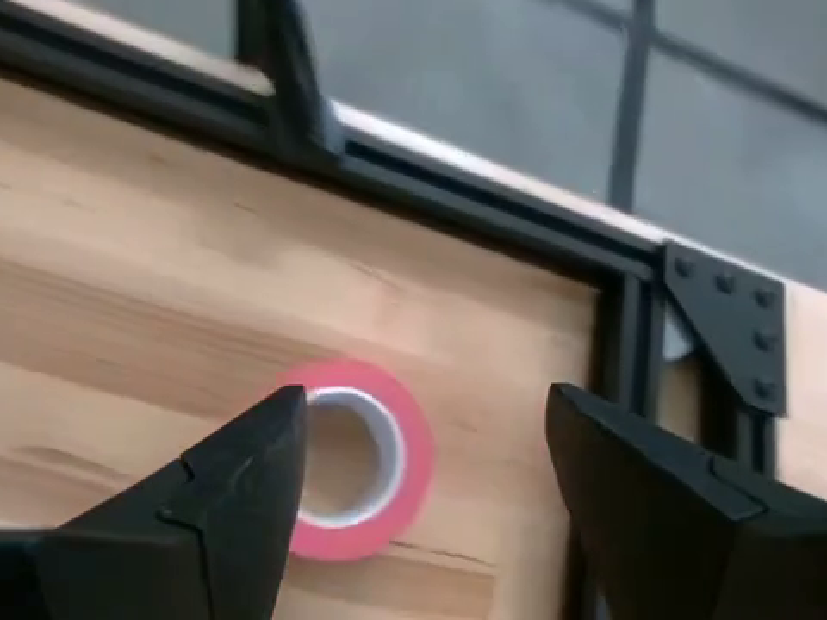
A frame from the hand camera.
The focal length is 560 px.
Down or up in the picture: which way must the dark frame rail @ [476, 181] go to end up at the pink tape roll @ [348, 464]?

down

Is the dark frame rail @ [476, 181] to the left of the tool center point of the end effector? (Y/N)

N

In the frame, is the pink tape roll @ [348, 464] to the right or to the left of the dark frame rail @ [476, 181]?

left

